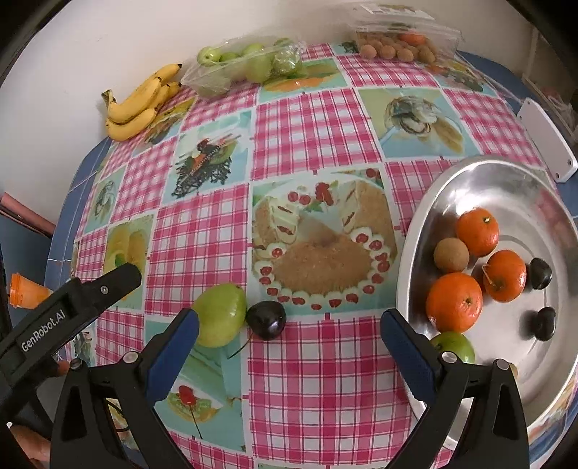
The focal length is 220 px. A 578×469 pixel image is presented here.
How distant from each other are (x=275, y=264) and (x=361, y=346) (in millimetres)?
89

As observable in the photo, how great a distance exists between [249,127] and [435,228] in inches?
8.71

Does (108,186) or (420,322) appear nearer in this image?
(420,322)

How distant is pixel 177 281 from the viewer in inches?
7.60

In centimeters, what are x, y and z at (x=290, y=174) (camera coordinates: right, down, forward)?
(0.3, -6.7, 19.3)

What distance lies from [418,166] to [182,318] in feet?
0.69

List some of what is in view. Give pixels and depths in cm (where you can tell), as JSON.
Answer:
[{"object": "dark cherry", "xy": [266, 319], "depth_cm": 14.2}, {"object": "brown fruit", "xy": [451, 255], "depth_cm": 11.8}, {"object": "silver bowl", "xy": [506, 180]}, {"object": "green fruit", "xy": [456, 346], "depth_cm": 8.4}]

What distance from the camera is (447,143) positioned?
0.530 feet

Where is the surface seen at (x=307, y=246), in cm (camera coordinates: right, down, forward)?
(1.5, -0.1, 17.0)

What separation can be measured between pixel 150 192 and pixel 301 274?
0.23 meters

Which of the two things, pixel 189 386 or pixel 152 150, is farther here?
pixel 152 150

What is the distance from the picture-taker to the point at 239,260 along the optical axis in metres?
0.18

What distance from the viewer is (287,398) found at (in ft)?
0.45

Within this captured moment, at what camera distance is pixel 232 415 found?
0.458 ft

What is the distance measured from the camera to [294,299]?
0.16 metres

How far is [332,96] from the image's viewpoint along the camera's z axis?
214 millimetres

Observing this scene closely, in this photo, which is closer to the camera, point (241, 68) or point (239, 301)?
point (239, 301)

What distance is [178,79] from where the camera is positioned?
0.33 metres
